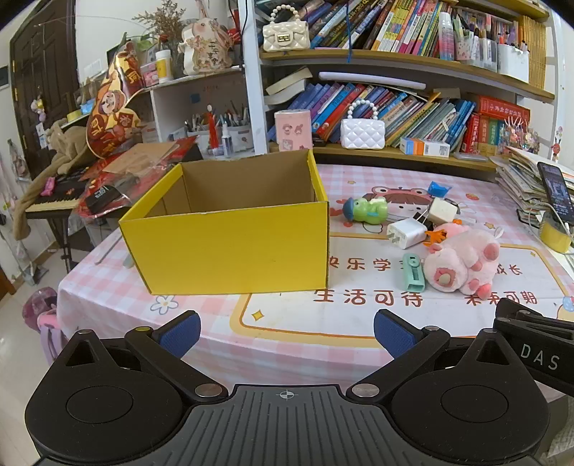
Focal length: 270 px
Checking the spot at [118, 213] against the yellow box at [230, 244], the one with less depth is the yellow box at [230, 244].
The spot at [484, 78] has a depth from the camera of 526 mm.
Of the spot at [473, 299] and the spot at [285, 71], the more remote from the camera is the spot at [285, 71].
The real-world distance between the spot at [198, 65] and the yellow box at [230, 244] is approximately 613 mm.
